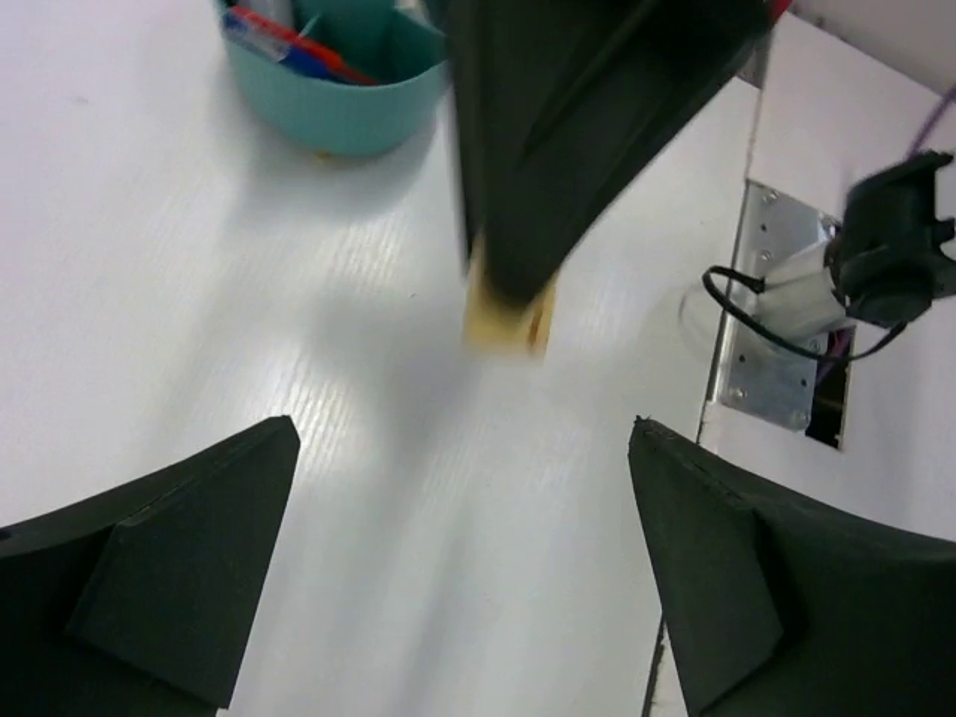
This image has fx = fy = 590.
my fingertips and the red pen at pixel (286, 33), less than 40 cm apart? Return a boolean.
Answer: true
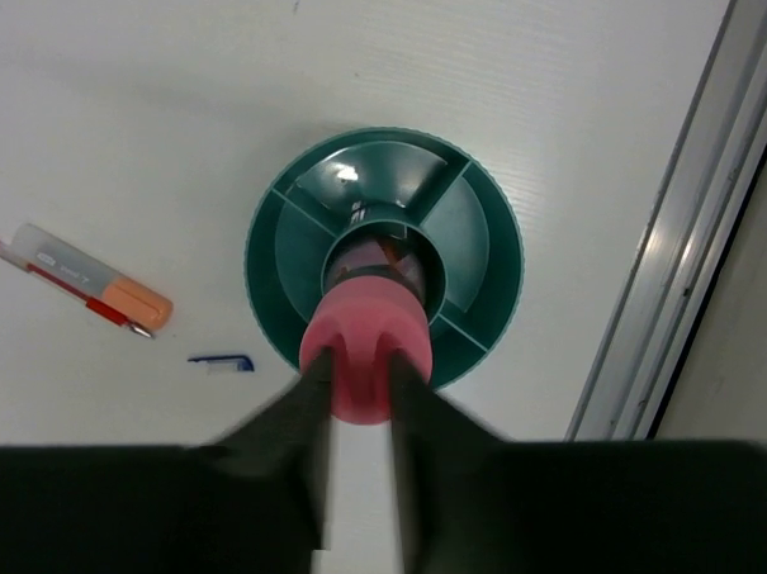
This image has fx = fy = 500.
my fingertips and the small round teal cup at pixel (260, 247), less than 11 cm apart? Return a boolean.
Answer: false
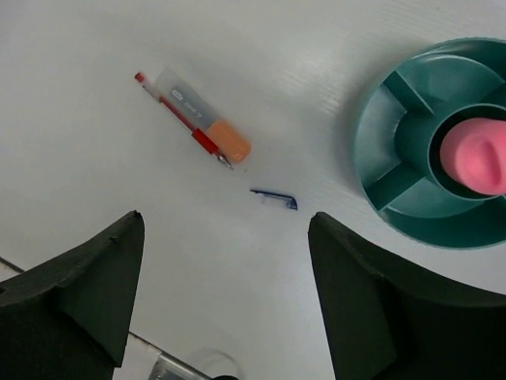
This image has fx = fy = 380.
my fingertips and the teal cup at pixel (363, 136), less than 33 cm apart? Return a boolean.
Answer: true
